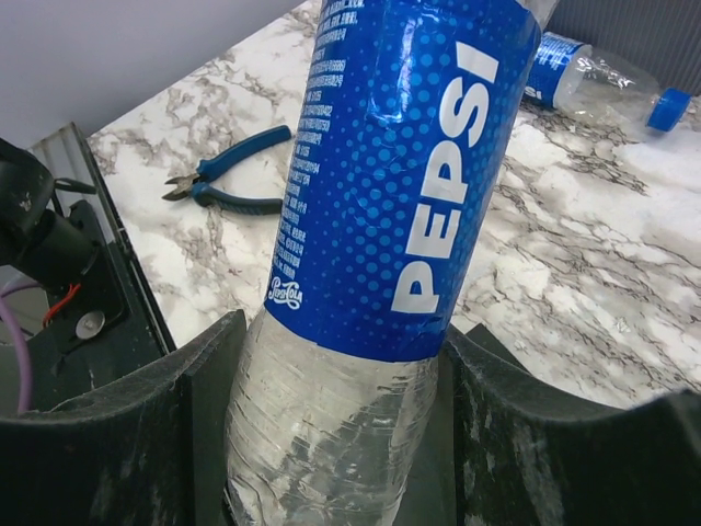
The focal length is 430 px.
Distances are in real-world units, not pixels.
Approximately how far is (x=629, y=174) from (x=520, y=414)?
0.358 meters

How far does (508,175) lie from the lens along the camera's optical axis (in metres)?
0.375

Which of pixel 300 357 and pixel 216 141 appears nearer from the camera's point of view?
pixel 300 357

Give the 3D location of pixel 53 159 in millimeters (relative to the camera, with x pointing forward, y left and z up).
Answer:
(582, 413, 146)

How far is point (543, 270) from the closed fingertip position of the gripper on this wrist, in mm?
228

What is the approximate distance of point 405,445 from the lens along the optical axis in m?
0.109

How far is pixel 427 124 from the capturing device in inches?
3.35

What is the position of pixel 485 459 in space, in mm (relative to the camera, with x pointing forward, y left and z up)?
(84, -26, -38)

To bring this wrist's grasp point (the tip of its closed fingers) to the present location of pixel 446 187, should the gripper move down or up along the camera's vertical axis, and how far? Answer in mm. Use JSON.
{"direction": "up", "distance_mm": 36}

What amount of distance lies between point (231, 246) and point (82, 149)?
0.327 m

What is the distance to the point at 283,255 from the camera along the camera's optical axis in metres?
0.101

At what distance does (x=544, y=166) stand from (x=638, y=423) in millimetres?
372

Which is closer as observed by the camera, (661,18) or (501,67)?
(501,67)

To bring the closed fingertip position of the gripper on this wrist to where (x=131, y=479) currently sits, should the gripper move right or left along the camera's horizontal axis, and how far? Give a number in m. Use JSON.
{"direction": "left", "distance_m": 0.032}

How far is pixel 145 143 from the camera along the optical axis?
1.801ft

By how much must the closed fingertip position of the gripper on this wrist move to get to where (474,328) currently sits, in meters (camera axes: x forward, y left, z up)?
(0.137, -0.086, -0.022)

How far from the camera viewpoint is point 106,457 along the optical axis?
0.212ft

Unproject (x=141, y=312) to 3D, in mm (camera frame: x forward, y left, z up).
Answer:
(399, 198, -44)

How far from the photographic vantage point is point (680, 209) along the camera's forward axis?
1.048 ft

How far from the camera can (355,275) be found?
9.1 centimetres

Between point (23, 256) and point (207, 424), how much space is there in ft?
1.247

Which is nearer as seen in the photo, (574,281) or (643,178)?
(574,281)

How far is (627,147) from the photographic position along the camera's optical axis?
0.360m

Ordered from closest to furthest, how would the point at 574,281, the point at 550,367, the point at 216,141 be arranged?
1. the point at 550,367
2. the point at 574,281
3. the point at 216,141

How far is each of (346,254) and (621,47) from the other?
1.340 ft

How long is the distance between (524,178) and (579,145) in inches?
2.34

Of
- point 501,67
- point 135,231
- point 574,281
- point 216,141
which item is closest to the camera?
point 501,67
